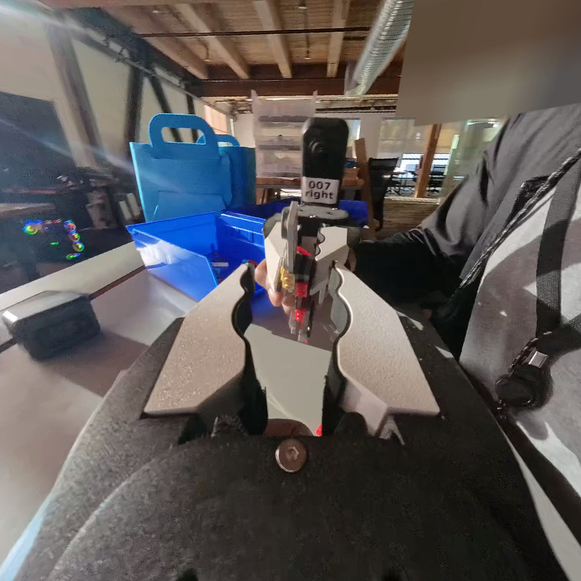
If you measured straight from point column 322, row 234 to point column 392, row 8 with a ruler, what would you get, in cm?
About 402.2 cm, straight-line.

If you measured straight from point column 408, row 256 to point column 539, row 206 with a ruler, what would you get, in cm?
About 19.4 cm, straight-line.

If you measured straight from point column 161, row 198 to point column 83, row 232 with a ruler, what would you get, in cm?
About 420.4 cm, straight-line.

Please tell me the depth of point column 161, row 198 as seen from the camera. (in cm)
About 71.9 cm from the camera.

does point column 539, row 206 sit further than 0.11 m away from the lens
Yes.

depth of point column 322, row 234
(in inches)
8.6 in or so.

